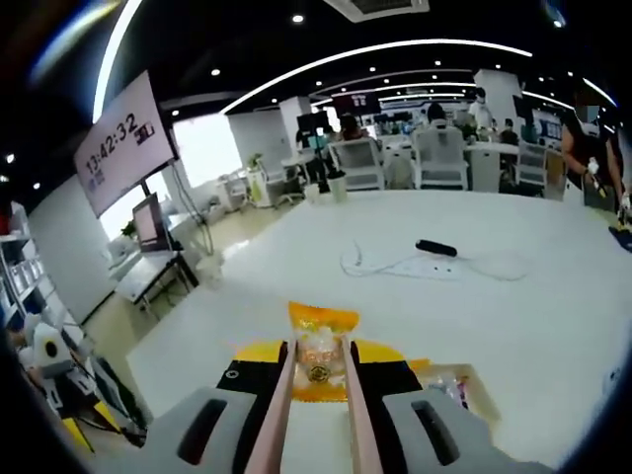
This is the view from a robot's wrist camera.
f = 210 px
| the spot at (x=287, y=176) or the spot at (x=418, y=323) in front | the spot at (x=418, y=323) |
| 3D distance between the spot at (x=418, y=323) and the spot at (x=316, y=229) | 0.526 meters |
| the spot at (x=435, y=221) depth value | 0.618 meters |
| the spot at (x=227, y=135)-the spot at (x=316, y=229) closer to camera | the spot at (x=316, y=229) |
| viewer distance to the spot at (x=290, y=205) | 3.687 meters |
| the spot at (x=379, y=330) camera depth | 0.348 meters |
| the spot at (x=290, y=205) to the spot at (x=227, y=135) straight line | 2.951 meters |
